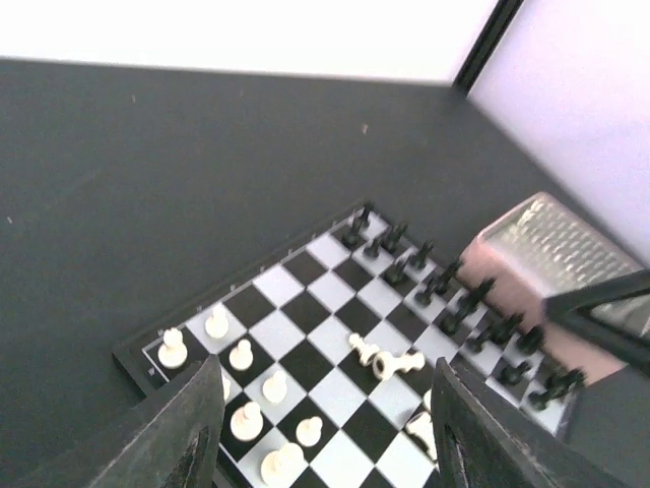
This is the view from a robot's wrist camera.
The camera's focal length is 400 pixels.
Is the white pawn located at (173, 353) beyond where the jaws end up after a 200 millimetres advance along their pointing direction? Write 1 for yes and 0 for no. -> 0
From the wrist camera, does the white pawn located at (173, 353) show up left or right of the gripper? -> Left.
Measured only along the gripper's pointing direction, how far away from the fingertips is the board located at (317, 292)? Spell it out. -> Two hundred fourteen millimetres.
Determine whether the board is positioned to the right of the gripper in the frame. Write 1 for yes and 0 for no. -> 0
